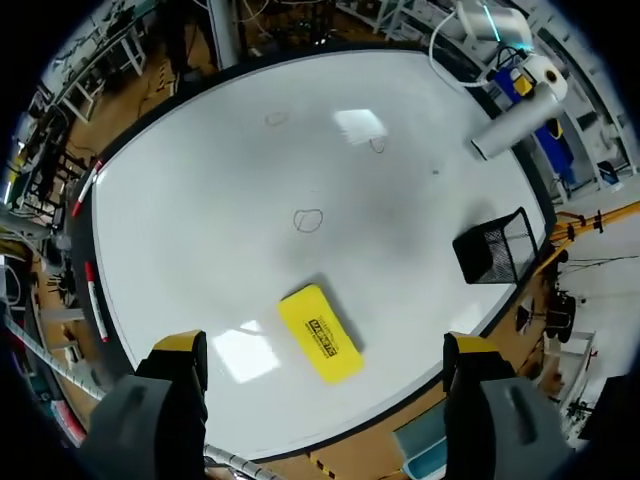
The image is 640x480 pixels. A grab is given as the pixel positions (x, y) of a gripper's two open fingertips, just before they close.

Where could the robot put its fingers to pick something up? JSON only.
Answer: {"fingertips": [[293, 348], [347, 318]]}

